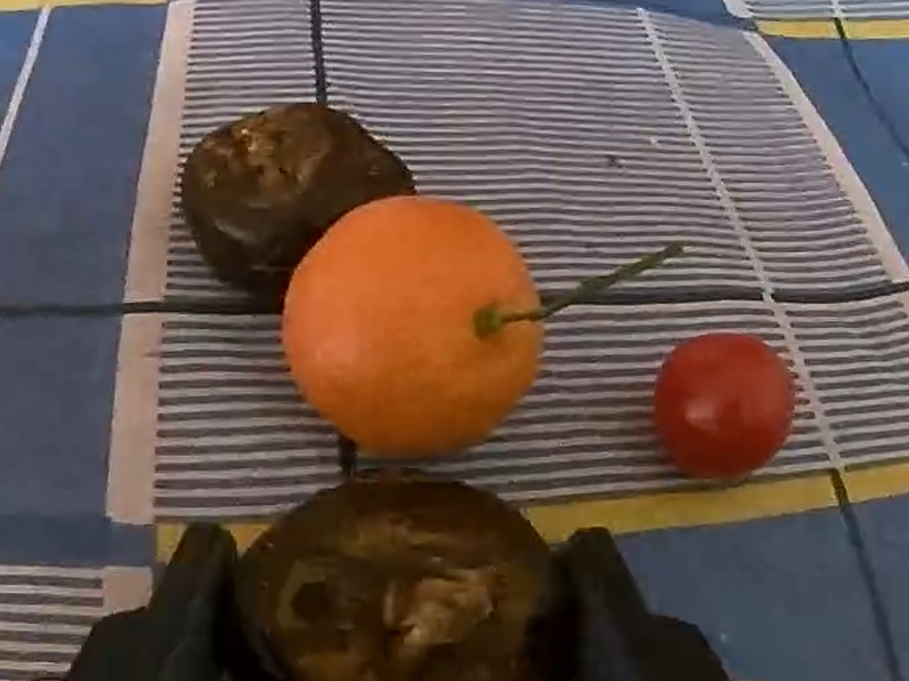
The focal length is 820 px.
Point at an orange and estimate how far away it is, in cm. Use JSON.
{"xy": [389, 359], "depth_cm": 11.5}
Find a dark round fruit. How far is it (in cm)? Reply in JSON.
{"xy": [404, 624], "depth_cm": 10.2}
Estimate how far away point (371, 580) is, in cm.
10.6
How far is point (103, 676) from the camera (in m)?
0.081
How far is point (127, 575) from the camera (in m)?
0.121
